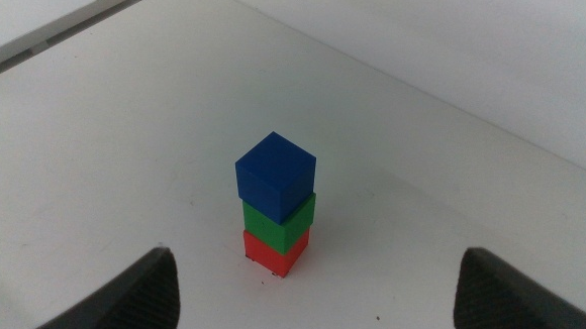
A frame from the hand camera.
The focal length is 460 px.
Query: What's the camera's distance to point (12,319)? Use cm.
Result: 43.9cm
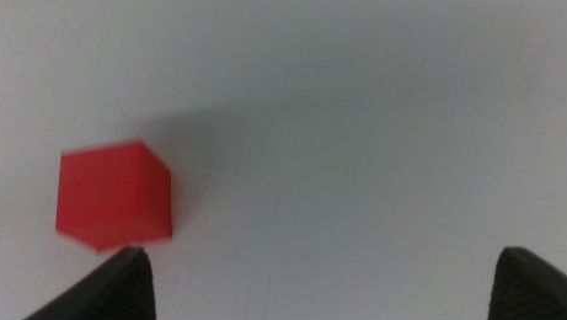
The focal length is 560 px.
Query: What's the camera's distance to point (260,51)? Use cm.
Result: 39.7cm
